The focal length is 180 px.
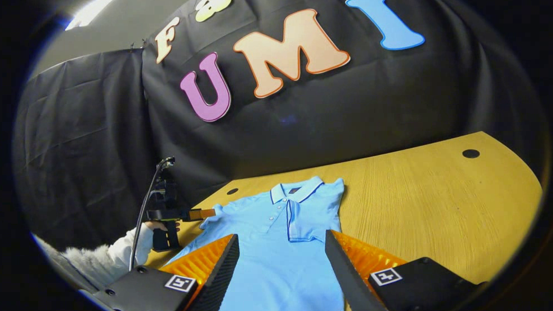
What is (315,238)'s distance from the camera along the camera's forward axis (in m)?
0.272

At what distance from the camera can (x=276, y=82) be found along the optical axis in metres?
0.566

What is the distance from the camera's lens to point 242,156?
74.4 cm

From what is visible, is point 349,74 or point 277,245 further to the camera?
point 349,74

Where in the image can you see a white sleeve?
(107, 259)

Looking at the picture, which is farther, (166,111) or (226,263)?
(166,111)

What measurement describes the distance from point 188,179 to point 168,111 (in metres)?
0.444

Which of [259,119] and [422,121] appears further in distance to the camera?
[259,119]

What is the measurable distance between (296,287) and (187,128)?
850mm

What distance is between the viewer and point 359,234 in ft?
0.806

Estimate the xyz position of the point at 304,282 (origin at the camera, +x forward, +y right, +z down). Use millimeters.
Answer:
(190, 38, 202)

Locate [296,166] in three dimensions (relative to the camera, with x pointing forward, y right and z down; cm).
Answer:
(67.0, 7.7, 4.7)

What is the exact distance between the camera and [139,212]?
0.682 metres

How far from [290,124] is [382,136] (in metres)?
0.315

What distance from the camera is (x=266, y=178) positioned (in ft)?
2.286

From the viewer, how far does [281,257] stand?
25.8 centimetres

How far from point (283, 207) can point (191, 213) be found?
23.7 centimetres

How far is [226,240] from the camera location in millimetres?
124
